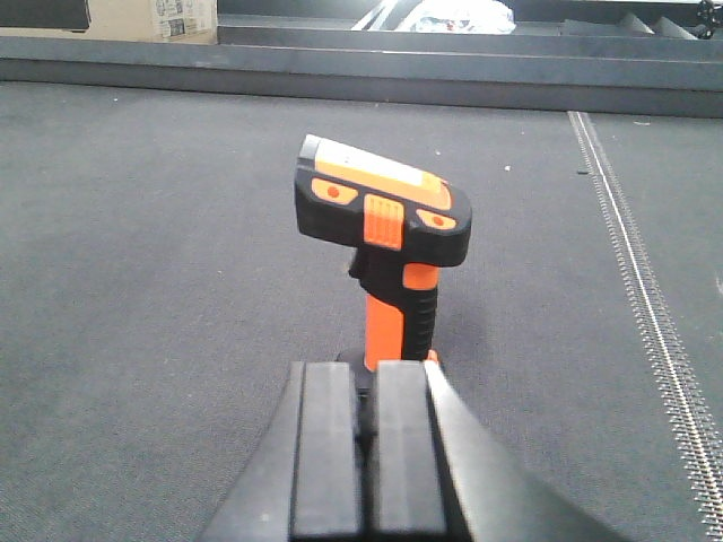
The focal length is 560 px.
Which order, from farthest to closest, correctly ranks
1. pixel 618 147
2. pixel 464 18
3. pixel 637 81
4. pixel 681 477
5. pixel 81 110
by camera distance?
pixel 464 18 > pixel 81 110 > pixel 637 81 > pixel 618 147 > pixel 681 477

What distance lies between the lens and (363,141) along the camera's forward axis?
0.762 meters

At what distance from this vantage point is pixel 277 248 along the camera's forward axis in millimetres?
552

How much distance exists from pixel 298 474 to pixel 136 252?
514 millimetres

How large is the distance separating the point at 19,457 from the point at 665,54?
1106 millimetres

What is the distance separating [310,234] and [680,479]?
26.9 centimetres

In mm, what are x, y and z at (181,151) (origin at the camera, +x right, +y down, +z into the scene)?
(-232, -135, 745)

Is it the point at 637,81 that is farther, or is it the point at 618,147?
the point at 637,81

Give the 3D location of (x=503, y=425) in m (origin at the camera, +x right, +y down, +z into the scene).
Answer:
(0.097, 0.114, 0.374)

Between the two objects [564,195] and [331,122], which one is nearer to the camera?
[564,195]

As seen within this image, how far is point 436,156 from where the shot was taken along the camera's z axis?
0.718m

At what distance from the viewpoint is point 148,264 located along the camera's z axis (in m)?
0.535

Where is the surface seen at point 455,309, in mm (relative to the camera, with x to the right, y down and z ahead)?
(83, 48, 473)

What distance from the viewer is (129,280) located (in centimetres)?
51.4

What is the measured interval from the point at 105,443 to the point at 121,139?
1.731ft

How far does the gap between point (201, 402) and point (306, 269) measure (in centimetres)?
16.8

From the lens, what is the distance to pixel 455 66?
83.5 centimetres

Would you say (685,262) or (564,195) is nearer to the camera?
(685,262)

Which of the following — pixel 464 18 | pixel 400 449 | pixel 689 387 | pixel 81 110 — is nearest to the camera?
pixel 400 449

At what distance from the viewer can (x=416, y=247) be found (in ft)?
0.973

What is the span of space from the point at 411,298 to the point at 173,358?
7.99 inches

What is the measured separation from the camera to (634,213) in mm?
598

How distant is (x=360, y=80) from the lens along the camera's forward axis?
34.45 inches
